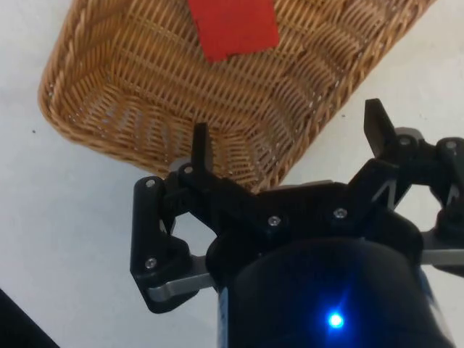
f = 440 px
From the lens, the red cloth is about two hundred seventy-two millimetres away.
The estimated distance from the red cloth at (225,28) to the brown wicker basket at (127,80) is one hundred fourteen millimetres.
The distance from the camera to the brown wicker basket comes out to three hundred fifty-three millimetres.
